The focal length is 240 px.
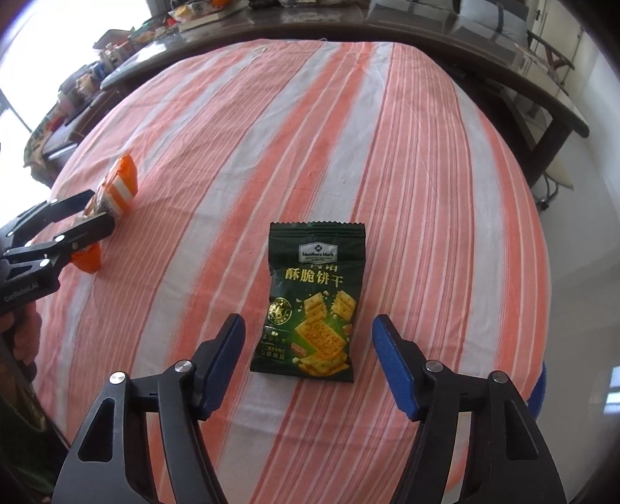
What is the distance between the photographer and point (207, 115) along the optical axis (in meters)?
0.211

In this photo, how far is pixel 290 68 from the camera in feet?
0.778

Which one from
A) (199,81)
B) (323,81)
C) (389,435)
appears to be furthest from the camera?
(199,81)

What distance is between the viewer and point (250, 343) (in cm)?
12.6

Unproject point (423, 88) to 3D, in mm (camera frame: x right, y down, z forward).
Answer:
(122, -176, 194)

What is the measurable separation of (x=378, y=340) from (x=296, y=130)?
6.81 inches

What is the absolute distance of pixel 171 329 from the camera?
0.429ft

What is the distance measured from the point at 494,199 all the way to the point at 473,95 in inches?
28.04

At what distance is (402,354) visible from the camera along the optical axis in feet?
0.265

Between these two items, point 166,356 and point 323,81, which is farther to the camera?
point 323,81

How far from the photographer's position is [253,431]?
0.105 metres

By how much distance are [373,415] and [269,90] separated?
0.300m

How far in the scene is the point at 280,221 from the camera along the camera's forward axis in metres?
0.154

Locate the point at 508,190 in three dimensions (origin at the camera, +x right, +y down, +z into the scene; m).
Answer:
(0.164, -0.051, 0.143)

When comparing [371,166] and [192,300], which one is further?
[371,166]

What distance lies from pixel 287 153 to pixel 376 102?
0.108 metres

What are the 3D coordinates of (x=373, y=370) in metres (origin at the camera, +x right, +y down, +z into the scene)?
(0.034, 0.063, 0.114)

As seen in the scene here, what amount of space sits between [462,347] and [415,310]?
0.038m

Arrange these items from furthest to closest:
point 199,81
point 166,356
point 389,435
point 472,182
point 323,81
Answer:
point 199,81 → point 323,81 → point 472,182 → point 166,356 → point 389,435

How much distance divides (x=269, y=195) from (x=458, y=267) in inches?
5.23

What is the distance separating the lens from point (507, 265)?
122 millimetres

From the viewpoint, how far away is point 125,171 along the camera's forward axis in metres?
0.150

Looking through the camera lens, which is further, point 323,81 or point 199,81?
point 199,81
